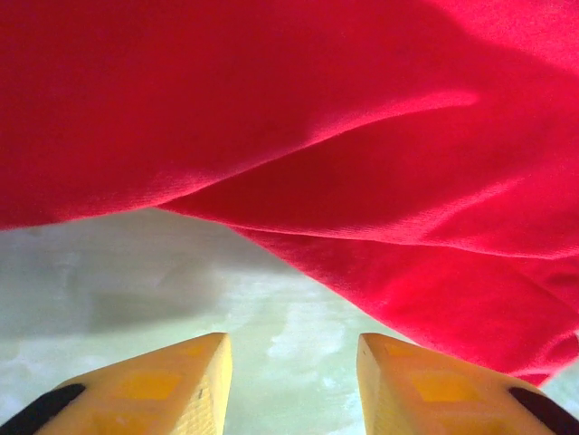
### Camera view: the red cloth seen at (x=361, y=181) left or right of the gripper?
right

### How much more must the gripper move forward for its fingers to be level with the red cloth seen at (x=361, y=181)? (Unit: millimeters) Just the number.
17

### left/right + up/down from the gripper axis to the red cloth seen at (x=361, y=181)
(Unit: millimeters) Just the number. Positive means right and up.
[17, 35]

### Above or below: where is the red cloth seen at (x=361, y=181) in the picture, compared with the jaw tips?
above

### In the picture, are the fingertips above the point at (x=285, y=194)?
no

